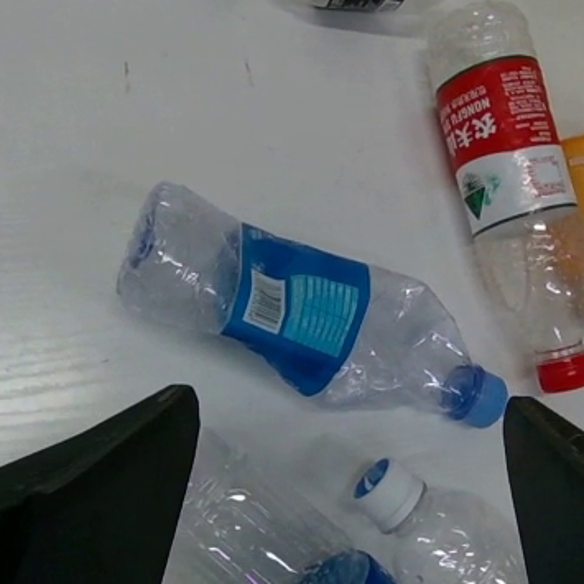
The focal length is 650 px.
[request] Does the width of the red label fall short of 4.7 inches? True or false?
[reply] True.
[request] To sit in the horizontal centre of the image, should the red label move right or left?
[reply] Left.
